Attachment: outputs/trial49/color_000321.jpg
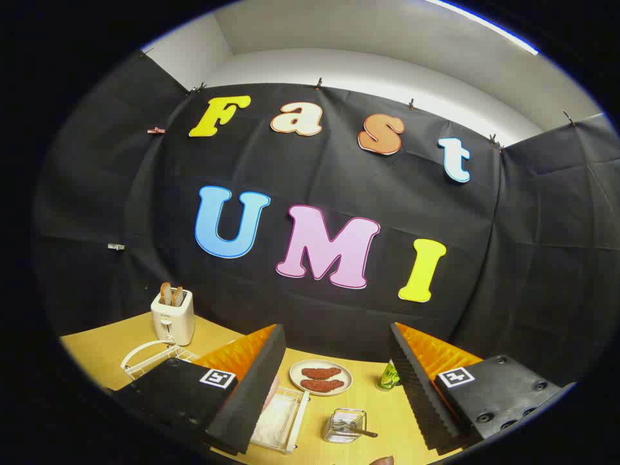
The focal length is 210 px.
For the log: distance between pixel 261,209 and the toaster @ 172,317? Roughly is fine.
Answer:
0.57m
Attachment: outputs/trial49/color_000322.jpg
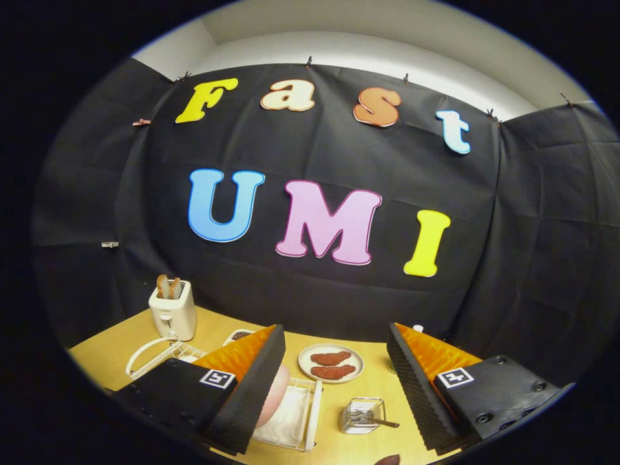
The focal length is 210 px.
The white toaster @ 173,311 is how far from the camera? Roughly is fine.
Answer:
0.48m
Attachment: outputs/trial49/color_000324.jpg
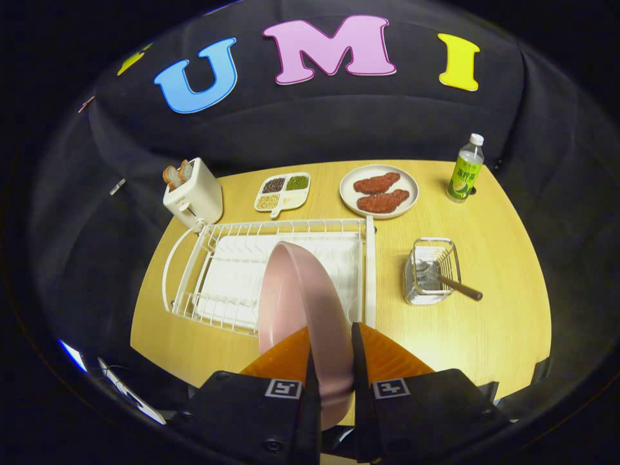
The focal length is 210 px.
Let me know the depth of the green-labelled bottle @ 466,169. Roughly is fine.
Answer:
0.36m
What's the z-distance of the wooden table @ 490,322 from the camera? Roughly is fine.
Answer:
0.26m
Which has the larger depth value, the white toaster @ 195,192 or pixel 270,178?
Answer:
pixel 270,178
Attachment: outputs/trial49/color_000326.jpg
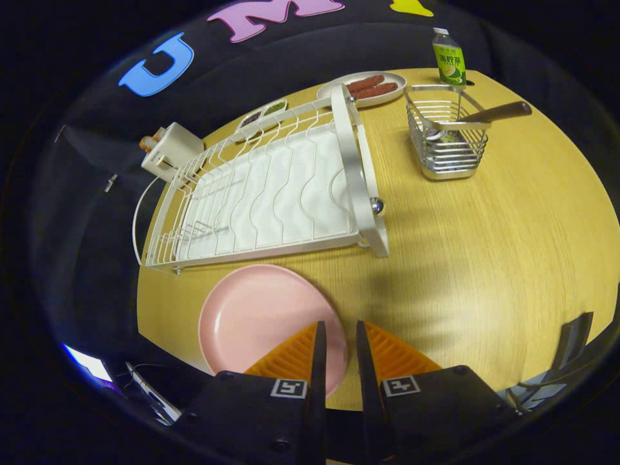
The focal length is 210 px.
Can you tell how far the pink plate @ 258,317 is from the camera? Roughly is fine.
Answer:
0.23m
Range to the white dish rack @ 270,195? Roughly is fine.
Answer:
0.32m
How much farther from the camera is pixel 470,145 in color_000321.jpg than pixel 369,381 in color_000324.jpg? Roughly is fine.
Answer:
0.72m
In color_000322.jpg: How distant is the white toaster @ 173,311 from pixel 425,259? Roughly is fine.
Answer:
0.92m
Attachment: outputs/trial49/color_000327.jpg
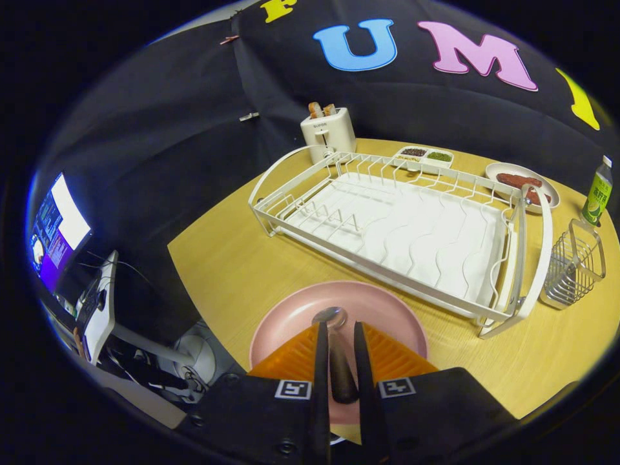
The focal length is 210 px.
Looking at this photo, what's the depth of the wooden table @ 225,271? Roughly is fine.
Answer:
0.38m
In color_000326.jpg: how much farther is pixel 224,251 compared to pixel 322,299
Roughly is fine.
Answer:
0.12m
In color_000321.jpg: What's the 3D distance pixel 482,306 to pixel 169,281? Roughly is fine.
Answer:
1.51m
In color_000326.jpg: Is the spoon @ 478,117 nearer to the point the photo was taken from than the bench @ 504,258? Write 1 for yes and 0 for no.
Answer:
1
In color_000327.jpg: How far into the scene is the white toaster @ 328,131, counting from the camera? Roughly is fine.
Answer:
0.48m
